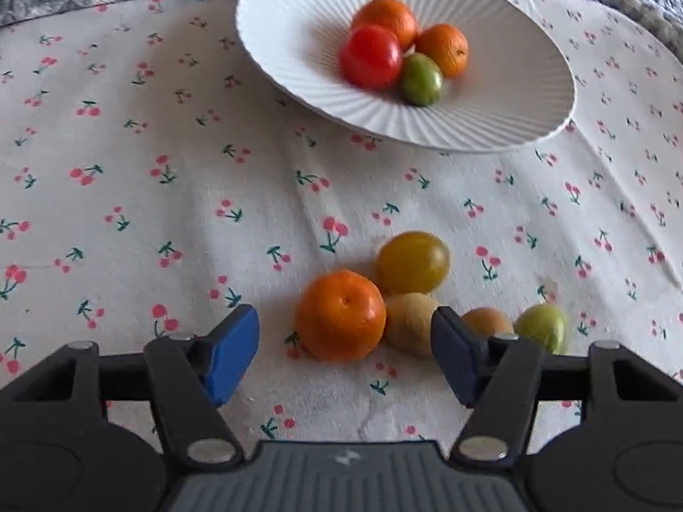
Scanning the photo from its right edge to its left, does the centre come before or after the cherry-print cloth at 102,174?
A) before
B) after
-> A
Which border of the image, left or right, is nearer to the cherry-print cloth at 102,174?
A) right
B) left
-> B
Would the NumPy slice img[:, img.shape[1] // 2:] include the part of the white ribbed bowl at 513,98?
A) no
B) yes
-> B
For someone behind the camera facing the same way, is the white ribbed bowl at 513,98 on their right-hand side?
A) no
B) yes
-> B
